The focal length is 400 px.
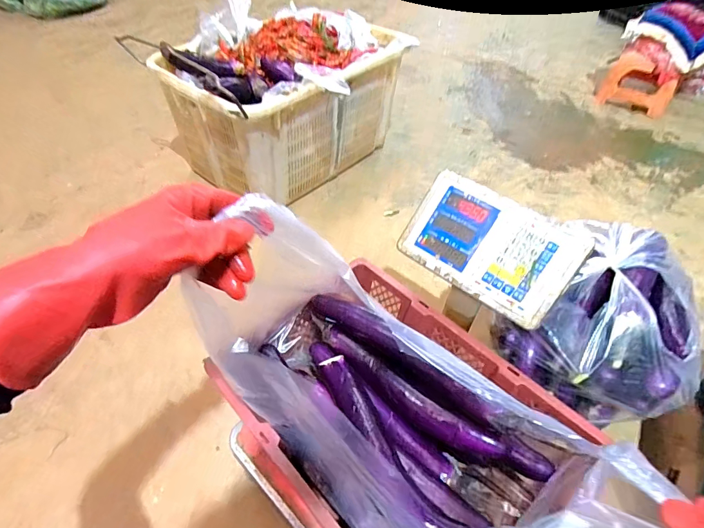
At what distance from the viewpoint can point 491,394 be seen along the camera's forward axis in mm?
382

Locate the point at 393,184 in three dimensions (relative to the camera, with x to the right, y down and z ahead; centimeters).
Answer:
(12.5, -24.7, 124.9)

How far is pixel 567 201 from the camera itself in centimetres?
120.9

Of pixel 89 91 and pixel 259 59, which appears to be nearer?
pixel 259 59

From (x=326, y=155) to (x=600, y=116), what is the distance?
110.8cm

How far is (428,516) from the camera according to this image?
434mm

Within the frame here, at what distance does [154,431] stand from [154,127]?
1179 millimetres

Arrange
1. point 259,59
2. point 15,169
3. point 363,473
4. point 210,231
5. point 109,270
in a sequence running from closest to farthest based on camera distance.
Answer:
1. point 109,270
2. point 210,231
3. point 363,473
4. point 259,59
5. point 15,169

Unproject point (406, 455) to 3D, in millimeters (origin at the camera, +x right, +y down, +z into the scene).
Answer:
(71, 258, 542)

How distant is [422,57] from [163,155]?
4.294 ft

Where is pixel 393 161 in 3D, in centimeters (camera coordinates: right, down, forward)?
(13.3, -34.1, 133.4)

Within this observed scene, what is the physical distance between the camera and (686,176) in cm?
129.7

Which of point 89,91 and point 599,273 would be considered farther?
point 89,91

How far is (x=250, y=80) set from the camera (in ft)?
3.295

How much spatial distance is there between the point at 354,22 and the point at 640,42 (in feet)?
3.476

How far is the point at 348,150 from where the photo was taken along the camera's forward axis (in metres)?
1.230

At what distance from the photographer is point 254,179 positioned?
1.019 meters

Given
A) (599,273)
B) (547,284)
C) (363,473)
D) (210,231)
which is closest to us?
(210,231)

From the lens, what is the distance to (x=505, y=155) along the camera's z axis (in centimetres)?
139.6

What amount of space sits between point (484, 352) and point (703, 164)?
123.5 cm

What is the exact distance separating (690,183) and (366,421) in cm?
133.6

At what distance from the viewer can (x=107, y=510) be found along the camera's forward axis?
62.1cm

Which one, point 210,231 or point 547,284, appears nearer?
point 210,231
